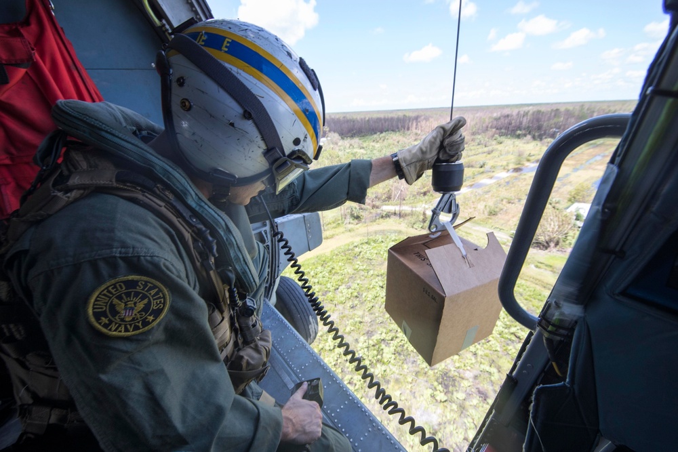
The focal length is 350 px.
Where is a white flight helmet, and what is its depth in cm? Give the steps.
Location: (240, 104)
Opposite edges: (176, 35), (302, 171)
Apparent span = √((302 - 176)² + (171 - 35)²) = 185 px
True span ≈ 28.3 cm
Depth = focal length · true span / apparent span = 350 · 28.3 / 185 = 53.5 cm
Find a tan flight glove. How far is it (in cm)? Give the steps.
Location: (432, 149)
Opposite edges: (403, 171), (465, 125)
Apparent span = √((465 - 403)² + (171 - 125)²) = 77 px
True span ≈ 16.2 cm
Depth = focal length · true span / apparent span = 350 · 16.2 / 77 = 73.6 cm
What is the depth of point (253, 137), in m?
0.531
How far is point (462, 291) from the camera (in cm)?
57.6
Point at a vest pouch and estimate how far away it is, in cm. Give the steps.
Location: (250, 362)
Opposite edges: (233, 387), (270, 331)
Apparent span = √((270 - 233)² + (387 - 331)²) = 67 px
True span ≈ 11.5 cm
Depth = focal length · true span / apparent span = 350 · 11.5 / 67 = 60.1 cm
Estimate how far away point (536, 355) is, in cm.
51.3
